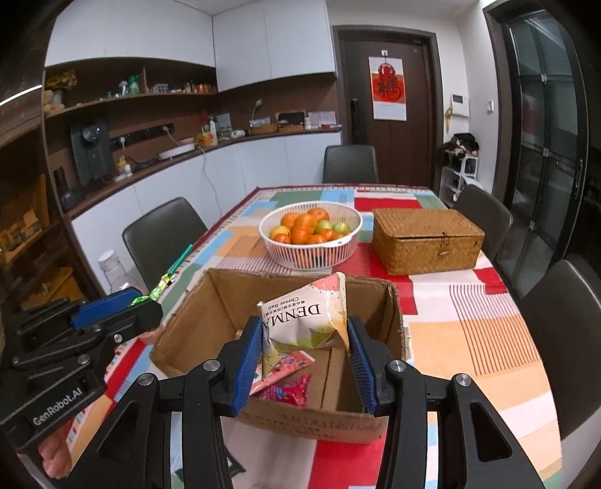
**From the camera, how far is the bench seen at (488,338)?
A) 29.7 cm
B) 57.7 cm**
A

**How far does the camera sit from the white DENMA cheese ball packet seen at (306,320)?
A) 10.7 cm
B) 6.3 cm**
A

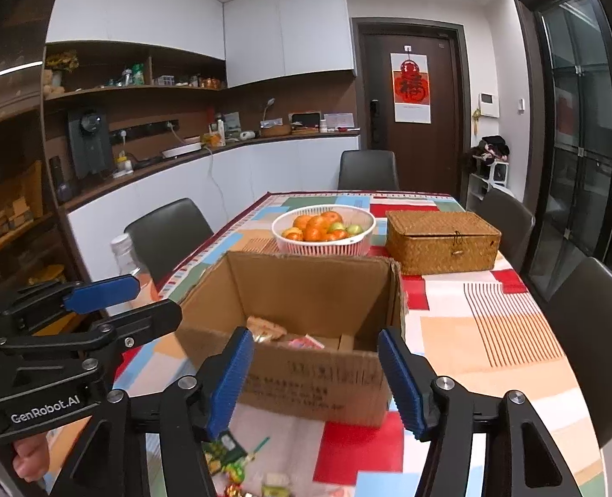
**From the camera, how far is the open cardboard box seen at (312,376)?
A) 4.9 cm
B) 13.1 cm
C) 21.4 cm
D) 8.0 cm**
C

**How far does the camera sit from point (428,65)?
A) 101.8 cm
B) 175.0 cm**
B

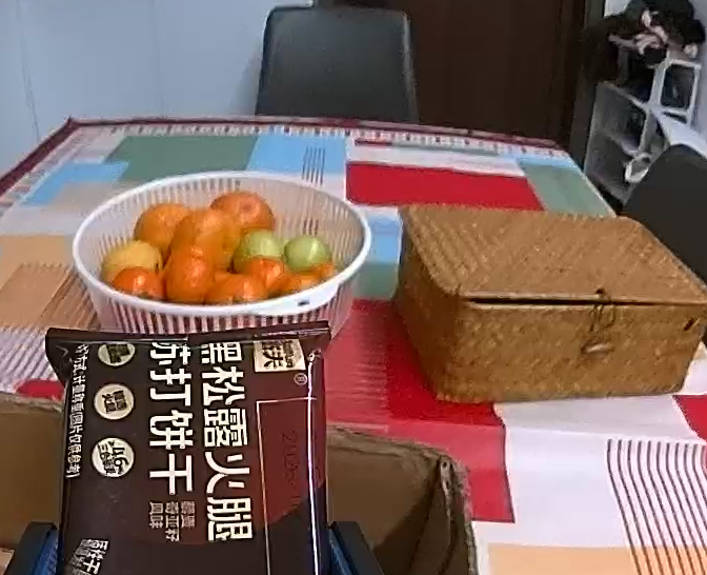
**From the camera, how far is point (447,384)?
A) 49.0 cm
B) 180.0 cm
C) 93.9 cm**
A

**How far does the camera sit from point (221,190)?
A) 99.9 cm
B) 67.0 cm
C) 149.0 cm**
B

